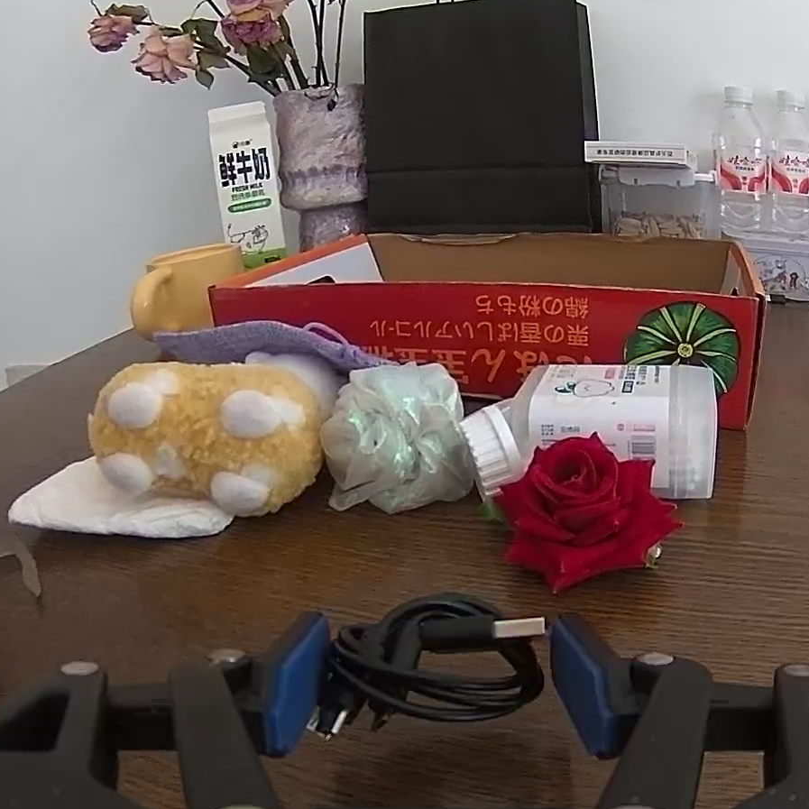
Could you tell me the width of the yellow plush toy near 206,436?
=> The estimated width of the yellow plush toy near 206,436 is 0.056 metres.
What's the straight distance from the white cloth near 115,511 over to the yellow plush toy near 206,436?
=> Measured point to point, the white cloth near 115,511 and the yellow plush toy near 206,436 are 0.056 metres apart.
Between the red cardboard box near 486,336 and the yellow plush toy near 206,436, which is nearer the lens?
=> For the yellow plush toy near 206,436 versus the red cardboard box near 486,336, closer to the camera is the yellow plush toy.
